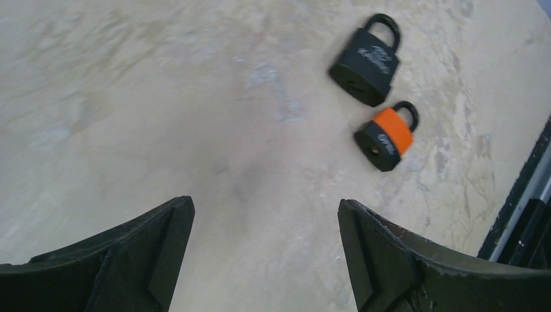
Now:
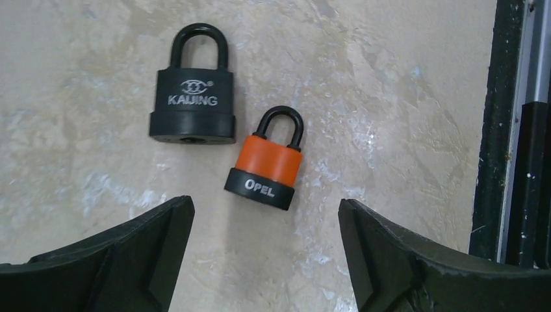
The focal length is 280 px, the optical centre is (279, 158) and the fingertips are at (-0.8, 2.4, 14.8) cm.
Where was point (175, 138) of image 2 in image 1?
[346, 79]
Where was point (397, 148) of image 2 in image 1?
[457, 177]
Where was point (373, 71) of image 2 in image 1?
[465, 121]
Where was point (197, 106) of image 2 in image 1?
[375, 66]
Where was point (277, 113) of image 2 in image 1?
[406, 105]
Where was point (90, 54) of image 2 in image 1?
out of view
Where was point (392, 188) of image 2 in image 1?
[443, 201]
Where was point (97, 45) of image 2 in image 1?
out of view
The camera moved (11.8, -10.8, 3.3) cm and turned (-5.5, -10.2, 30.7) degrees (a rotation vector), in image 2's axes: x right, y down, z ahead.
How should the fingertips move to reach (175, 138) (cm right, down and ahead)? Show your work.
In image 1: (346, 79)
Lens distortion: small
Without the rotation = (346, 79) rotated by (5.5, 10.2, -30.7) degrees = (340, 7)
Parallax in x = 340 - 175 = 165 px
Pixels from centre = 340 - 279 = 61 px
Depth = (focal length * move right - pixels from centre * move ahead) / parallax = (280 * 11.8 - 61 * 3.3) / 165 = (3304 - 201.3) / 165 = 3102.7 / 165 = 18.8 cm
Right of the camera = (x - centre x) * depth / focal length = (175 - 279) * 18.8 / 280 = -7.0 cm
Down from the camera = (y - centre y) * depth / focal length = (138 - 158) * 18.8 / 280 = -1.3 cm
Offset = (right, down, depth) - fingertips = (-7.0, -1.3, 18.8) - (-0.8, 2.4, 14.8) = (-6.2, -3.7, 4.0) cm
Is that point where the fingertips would close? no
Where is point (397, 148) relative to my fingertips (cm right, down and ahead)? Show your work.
In image 1: (457, 177)
Lens distortion: small
Without the rotation = (457, 177) rotated by (5.5, 10.2, -30.7) degrees = (512, 29)
Parallax in y = 29 - 148 = -119 px
Pixels from centre = 29 - 158 = -129 px
Depth = (focal length * move down - pixels from centre * move ahead) / parallax = (280 * (-10.8) - (-129) * 3.3) / (-119) = (-3024 - (-425.7)) / (-119) = -2598.3 / (-119) = 21.8 cm
Right of the camera = (x - centre x) * depth / focal length = (397 - 279) * 21.8 / 280 = 9.2 cm
Down from the camera = (y - centre y) * depth / focal length = (148 - 158) * 21.8 / 280 = -0.8 cm
Offset = (right, down, depth) - fingertips = (9.2, -0.8, 21.8) - (-0.8, 2.4, 14.8) = (10.0, -3.2, 7.0) cm
Is that point where the fingertips would close? no
